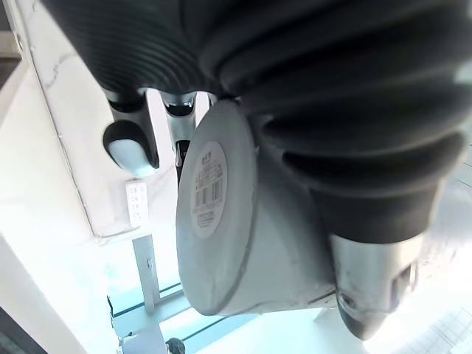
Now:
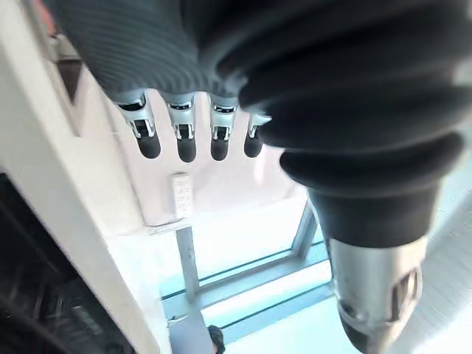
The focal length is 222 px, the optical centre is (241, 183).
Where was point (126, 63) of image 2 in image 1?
on the gripper
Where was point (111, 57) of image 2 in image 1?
on the gripper
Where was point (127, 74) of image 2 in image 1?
on the gripper
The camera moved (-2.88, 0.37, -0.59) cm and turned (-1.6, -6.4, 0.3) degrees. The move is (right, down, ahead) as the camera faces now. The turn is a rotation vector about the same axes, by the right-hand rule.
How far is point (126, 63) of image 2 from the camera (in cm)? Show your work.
In image 1: it moves with the camera, so can't triangulate
Depth ≈ 7.5 cm
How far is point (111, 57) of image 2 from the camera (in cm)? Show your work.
In image 1: it moves with the camera, so can't triangulate
Depth ≈ 7.1 cm
